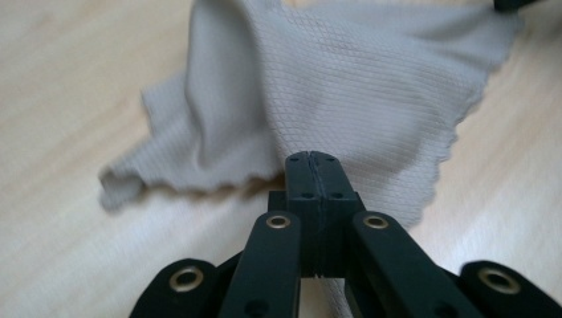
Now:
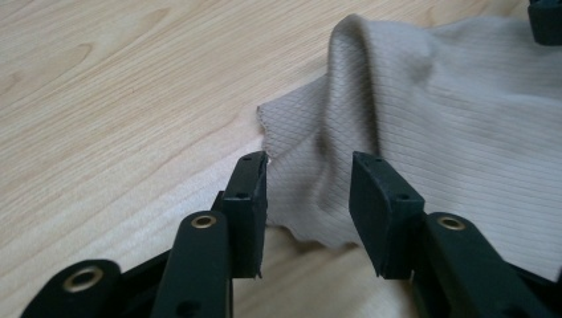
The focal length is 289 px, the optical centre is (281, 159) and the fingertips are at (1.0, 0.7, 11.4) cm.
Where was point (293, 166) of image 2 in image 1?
[171, 137]
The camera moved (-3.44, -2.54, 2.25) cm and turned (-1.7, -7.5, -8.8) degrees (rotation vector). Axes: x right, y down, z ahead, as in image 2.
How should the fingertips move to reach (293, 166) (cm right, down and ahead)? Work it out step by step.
Same point in image 1: (171, 137)
Lens distortion: small
With the camera's turn undone = (171, 137) rotated by (1.7, 7.5, 8.8) degrees = (217, 116)
Disparity in x = 217 - 293 = -76 px
Pixels from centre = 217 - 281 = -64 px
Depth = (focal length * move right - pixels from centre * move ahead) / disparity = (289 * (-3.44) - (-64) * 2.25) / (-76) = (-994.16 - (-144)) / (-76) = -850.16 / (-76) = 11.2 cm
Right of the camera = (x - centre x) * depth / focal length = (293 - 281) * 11.2 / 289 = 0.5 cm
Down from the camera = (y - centre y) * depth / focal length = (166 - 159) * 11.2 / 289 = 0.3 cm
Offset = (right, down, depth) - fingertips = (0.5, 0.3, 11.2) - (1.0, 0.7, 11.4) = (-0.5, -0.4, -0.2) cm
Is that point where the fingertips would close? yes
